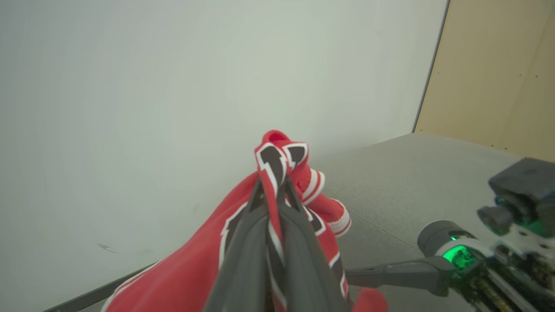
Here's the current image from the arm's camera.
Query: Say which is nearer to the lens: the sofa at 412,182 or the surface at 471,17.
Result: the sofa at 412,182
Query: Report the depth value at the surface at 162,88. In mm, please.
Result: 542 mm
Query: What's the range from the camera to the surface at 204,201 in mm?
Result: 730 mm
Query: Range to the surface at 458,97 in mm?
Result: 1493 mm
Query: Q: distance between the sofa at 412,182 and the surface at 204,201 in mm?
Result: 646 mm
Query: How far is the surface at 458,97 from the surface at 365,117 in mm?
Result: 850 mm
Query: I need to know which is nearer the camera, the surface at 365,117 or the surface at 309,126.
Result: the surface at 309,126
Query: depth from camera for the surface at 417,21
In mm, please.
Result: 1285 mm
